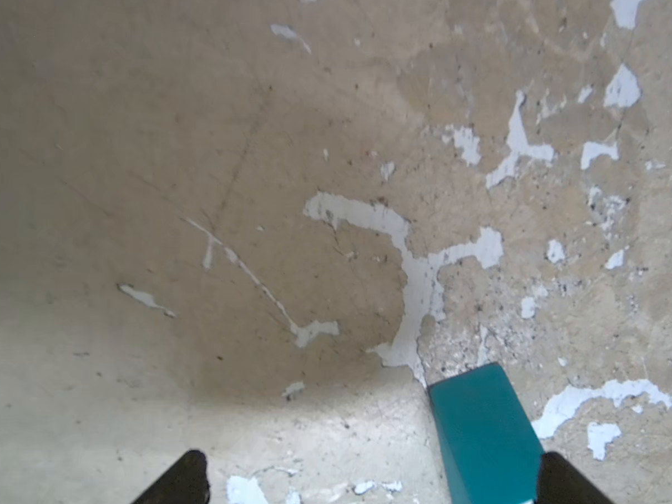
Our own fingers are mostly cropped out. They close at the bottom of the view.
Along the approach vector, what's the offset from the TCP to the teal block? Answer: Approx. 2.5 centimetres.
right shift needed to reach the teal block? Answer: Yes.
